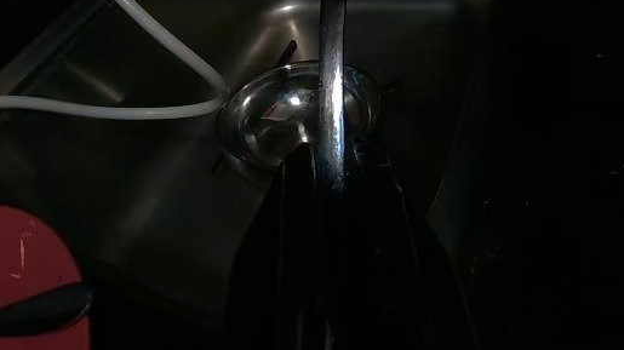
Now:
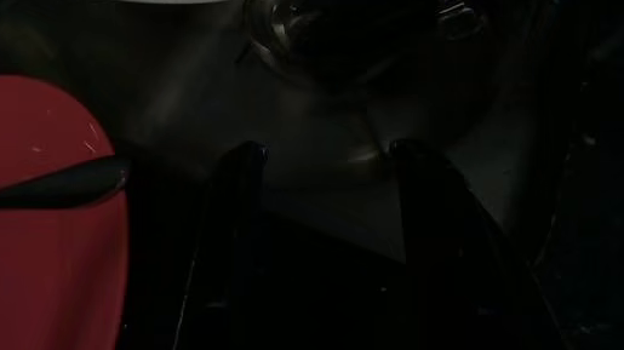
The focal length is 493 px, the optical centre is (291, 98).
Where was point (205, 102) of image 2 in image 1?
[181, 210]
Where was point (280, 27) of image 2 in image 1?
[251, 137]
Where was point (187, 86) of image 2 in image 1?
[164, 195]
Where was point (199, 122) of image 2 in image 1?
[175, 231]
